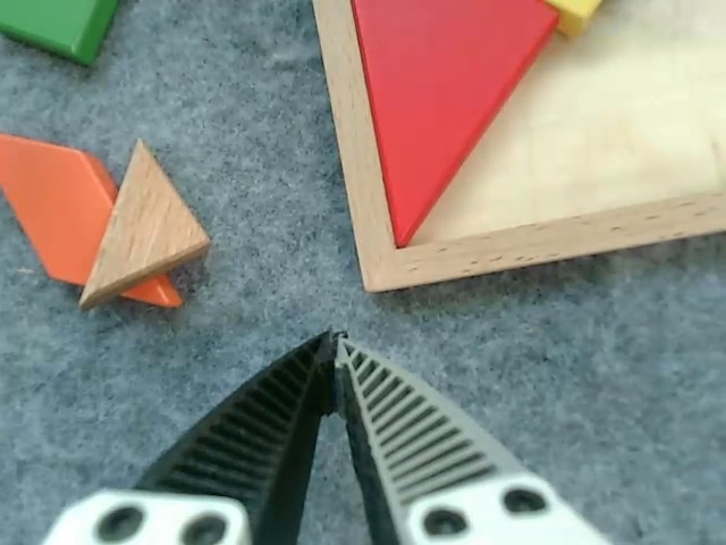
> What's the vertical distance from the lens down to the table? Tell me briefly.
The camera is at 13.3 cm.
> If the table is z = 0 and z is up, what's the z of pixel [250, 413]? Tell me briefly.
Its height is 3.6 cm.
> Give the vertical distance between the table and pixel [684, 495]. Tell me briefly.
Its height is 0.0 cm.
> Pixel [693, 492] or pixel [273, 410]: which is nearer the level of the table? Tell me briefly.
It's pixel [693, 492].
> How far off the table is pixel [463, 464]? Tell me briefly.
Its height is 4.7 cm.
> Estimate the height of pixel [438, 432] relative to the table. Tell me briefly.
It's 4.0 cm up.
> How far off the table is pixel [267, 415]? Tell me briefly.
Its height is 3.6 cm.
